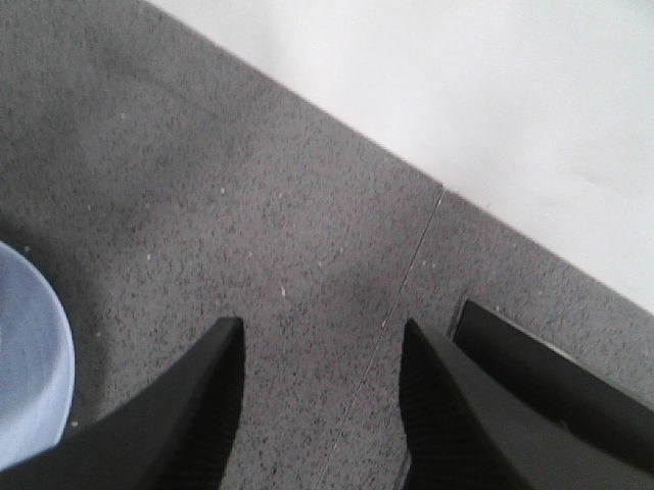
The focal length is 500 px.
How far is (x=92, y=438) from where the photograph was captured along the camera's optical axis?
6.8 centimetres

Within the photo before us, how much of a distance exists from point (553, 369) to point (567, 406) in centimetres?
3.3

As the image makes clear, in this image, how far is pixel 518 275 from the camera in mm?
508

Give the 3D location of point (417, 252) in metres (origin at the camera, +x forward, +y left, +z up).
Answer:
(0.487, -0.080, -0.024)

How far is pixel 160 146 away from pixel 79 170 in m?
0.070

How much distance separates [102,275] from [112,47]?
234 mm

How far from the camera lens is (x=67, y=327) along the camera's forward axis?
337 millimetres

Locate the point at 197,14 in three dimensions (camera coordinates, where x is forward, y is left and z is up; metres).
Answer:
(0.508, 0.135, 0.211)

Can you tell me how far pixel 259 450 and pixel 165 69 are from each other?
0.355 m

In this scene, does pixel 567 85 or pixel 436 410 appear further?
pixel 567 85

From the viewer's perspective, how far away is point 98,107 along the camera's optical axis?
455 millimetres

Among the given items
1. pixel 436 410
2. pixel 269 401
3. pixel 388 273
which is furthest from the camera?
pixel 388 273

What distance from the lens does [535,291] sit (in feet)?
1.655

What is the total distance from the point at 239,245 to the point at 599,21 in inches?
12.33

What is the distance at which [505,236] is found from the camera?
0.525m

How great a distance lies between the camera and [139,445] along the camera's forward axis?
6.7 centimetres

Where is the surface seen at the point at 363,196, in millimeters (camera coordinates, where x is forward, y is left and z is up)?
(497, -29, 30)

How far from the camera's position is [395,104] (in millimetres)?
480

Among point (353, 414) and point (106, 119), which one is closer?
point (353, 414)

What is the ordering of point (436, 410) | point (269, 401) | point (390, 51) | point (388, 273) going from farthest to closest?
point (388, 273), point (390, 51), point (269, 401), point (436, 410)

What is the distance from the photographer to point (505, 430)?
0.075 metres

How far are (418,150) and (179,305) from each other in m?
0.272

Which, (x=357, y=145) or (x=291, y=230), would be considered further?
(x=357, y=145)
